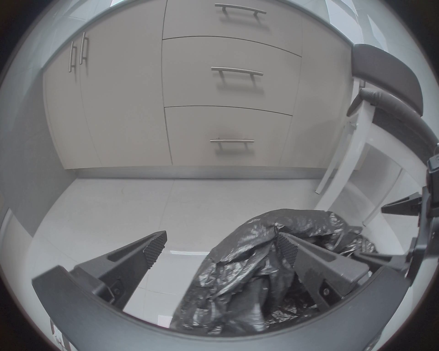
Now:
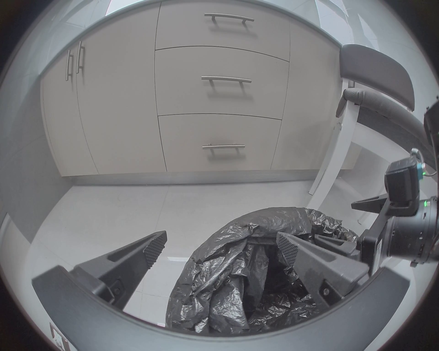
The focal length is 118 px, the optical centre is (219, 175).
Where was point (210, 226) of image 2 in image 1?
[216, 222]
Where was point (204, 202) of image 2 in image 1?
[210, 198]
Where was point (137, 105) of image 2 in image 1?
[142, 96]
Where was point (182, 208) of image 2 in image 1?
[187, 203]
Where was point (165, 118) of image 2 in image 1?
[172, 110]
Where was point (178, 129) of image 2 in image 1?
[186, 122]
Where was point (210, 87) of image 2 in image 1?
[219, 79]
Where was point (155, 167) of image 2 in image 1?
[160, 161]
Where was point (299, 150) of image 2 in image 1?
[308, 148]
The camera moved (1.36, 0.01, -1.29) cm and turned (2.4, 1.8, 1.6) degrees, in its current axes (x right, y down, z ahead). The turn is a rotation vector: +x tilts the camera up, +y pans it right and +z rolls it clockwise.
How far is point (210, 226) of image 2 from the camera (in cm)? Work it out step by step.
Same point in image 1: (216, 222)
Lens distortion: small
With the camera's turn undone = (216, 222) rotated by (-2.4, -1.8, -1.6) degrees = (214, 228)
Shift in x = 214 - 210 = 4 px, too small to triangulate
Depth by eye ≈ 39.4 cm
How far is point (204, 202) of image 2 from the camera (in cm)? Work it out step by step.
Same point in image 1: (210, 198)
Lens distortion: small
With the camera's turn undone = (210, 198) rotated by (-2.4, -1.8, -1.6) degrees = (207, 204)
Shift in x = 207 - 204 = 3 px, too small to triangulate
Depth by eye ≈ 49.0 cm
